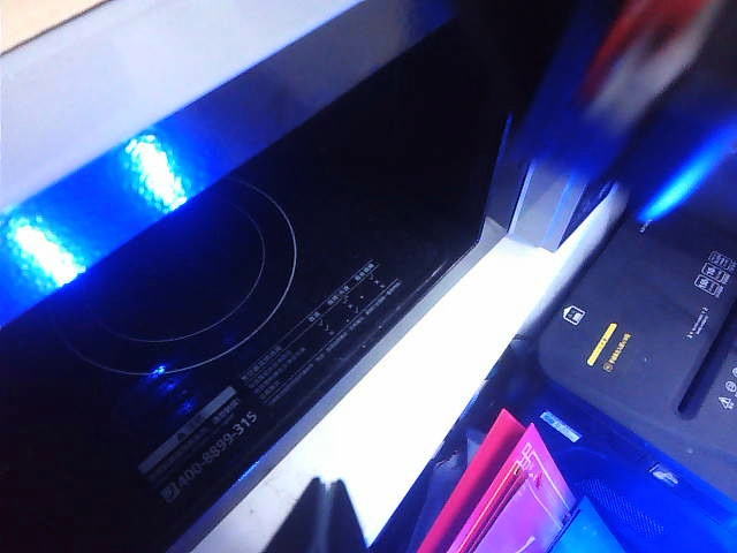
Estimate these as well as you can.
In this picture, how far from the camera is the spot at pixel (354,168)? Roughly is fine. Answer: 40 cm.
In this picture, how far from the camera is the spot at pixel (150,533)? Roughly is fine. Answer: 26 cm.
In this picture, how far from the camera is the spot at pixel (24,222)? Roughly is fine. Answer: 10 cm.
